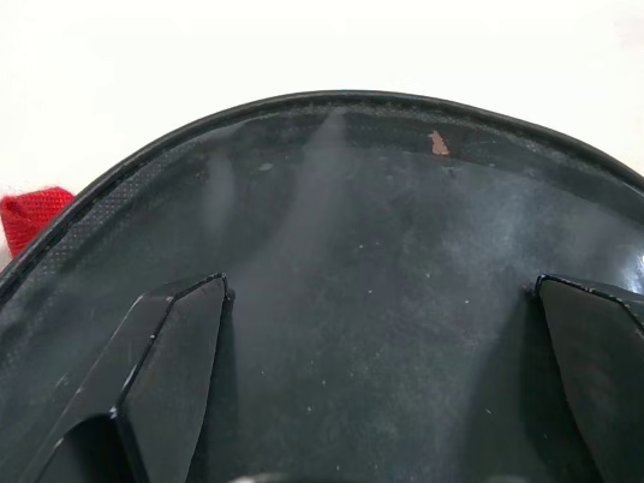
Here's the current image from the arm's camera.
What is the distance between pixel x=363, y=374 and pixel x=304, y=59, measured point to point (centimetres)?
around 11.6cm
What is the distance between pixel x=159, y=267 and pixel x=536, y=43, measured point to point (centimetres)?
around 15.6cm
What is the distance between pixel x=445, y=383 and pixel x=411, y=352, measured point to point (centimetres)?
around 0.9cm
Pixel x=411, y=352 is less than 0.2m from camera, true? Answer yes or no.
yes
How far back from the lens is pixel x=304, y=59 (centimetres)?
around 16.7cm
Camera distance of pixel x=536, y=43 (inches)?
around 6.9in
